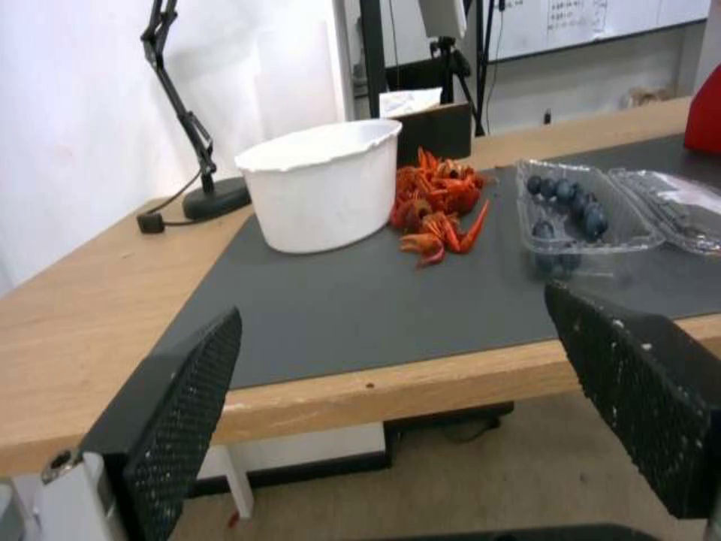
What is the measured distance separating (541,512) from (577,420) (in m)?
0.331

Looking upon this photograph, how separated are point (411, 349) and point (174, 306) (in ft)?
0.938

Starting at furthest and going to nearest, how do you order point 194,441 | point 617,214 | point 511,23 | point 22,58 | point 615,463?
point 511,23 > point 615,463 > point 22,58 > point 617,214 > point 194,441

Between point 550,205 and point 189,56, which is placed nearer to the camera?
point 550,205

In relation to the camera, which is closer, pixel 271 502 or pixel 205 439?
pixel 205 439

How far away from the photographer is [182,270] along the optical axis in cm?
50.3

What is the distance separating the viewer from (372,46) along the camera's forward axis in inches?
36.86

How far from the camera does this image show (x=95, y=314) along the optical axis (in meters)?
0.446

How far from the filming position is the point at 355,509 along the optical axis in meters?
1.114

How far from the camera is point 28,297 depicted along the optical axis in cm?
52.3

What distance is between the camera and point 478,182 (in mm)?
527

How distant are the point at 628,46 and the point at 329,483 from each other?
287.1cm

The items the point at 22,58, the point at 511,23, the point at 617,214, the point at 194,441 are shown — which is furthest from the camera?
the point at 511,23

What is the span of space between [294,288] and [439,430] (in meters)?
1.028

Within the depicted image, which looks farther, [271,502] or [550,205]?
[271,502]

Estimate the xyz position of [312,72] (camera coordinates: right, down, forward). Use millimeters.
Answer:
(-111, -346, 845)

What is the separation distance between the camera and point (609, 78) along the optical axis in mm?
2539

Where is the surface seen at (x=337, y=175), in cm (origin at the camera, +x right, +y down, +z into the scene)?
(-2.7, -8.5, 42.8)

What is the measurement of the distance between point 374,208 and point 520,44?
7.925 feet

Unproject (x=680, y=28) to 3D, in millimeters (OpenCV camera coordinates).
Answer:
(2090, -1197, 2387)

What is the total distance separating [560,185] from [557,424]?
1003mm

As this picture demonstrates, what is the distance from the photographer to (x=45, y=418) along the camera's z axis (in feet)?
0.985

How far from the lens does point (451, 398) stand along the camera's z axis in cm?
26.7
